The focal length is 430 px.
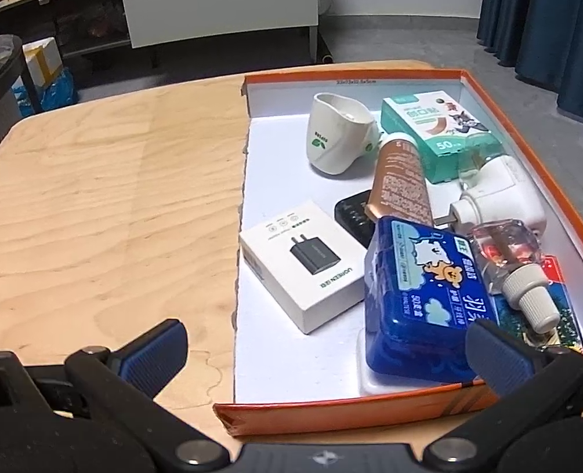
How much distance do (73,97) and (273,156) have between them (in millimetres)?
1228

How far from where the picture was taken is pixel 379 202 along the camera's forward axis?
0.288 meters

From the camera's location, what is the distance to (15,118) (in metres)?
0.663

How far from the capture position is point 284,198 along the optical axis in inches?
14.48

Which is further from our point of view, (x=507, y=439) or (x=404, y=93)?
(x=404, y=93)

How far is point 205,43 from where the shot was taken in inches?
62.23

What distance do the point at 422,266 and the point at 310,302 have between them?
7.0cm

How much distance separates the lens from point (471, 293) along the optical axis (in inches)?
8.44

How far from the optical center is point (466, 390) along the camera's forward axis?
18.8 cm

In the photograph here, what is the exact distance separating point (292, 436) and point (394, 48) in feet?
5.143

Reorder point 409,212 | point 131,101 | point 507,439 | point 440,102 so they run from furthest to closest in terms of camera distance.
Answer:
point 131,101 > point 440,102 > point 409,212 > point 507,439

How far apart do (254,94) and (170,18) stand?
3.046 feet

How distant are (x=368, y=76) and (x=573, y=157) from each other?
0.898 meters

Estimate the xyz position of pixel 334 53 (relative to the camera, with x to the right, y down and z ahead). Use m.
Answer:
(0.148, -0.666, 1.462)

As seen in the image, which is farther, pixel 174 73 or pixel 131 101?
pixel 174 73

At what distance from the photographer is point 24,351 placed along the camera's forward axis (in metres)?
0.265

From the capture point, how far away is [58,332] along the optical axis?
0.279 meters

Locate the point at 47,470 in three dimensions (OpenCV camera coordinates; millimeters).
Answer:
(-38, 35, 51)

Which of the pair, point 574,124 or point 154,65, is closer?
point 574,124

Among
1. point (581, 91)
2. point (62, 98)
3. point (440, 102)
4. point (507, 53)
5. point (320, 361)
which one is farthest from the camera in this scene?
point (507, 53)

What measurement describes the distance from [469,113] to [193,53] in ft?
4.579

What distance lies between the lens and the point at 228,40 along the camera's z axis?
1.582 m

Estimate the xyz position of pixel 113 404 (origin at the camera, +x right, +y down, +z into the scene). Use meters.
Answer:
(-0.035, 0.033, 0.075)
